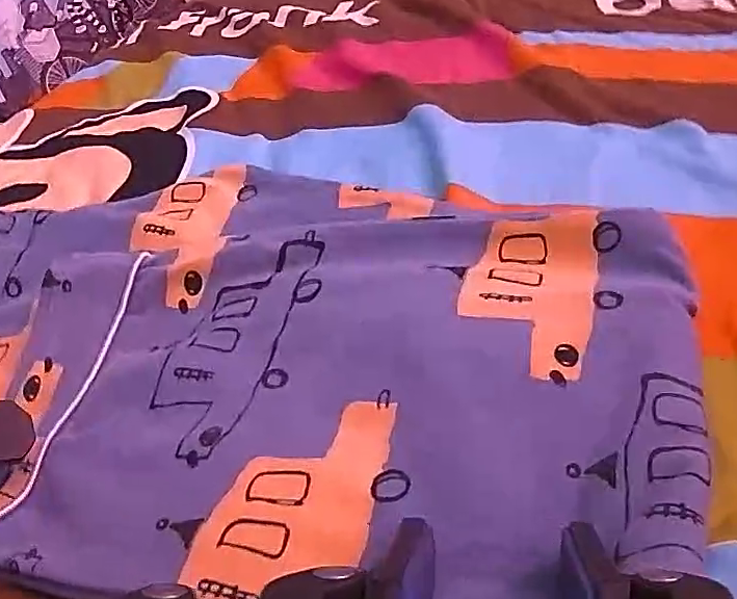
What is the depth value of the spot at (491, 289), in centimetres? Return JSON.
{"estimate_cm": 23.9}
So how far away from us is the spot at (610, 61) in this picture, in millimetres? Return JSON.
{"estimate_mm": 434}
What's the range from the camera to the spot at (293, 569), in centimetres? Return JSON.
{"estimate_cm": 16.7}
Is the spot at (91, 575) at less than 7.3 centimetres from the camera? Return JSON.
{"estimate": false}
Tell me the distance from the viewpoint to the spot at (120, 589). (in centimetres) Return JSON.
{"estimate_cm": 17.5}
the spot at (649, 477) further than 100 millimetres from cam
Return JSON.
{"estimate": true}
